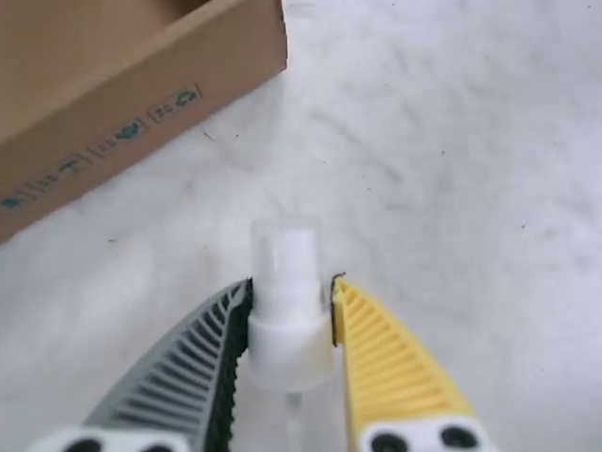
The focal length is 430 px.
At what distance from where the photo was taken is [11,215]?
164mm

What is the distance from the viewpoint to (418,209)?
0.573 ft

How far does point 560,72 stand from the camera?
6.91 inches

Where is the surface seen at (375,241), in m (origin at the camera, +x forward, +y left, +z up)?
(0.174, -0.030, -0.006)

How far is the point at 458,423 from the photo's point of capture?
76 millimetres

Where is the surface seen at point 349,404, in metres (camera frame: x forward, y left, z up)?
(0.087, -0.010, -0.036)

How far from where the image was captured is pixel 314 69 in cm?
18.6

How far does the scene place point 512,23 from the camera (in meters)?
0.18

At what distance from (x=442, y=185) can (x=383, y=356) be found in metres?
0.10

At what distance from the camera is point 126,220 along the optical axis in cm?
17.9

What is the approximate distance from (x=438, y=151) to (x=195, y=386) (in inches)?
5.29

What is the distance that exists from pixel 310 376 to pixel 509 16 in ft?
0.55

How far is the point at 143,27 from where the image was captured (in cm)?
19.3

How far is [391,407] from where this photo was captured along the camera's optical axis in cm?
8.4

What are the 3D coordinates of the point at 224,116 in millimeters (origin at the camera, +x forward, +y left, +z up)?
(187, 33, 48)

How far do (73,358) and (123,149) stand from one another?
84 millimetres

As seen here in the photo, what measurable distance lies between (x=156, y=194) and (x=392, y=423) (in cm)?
13.8

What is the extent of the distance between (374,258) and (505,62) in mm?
98
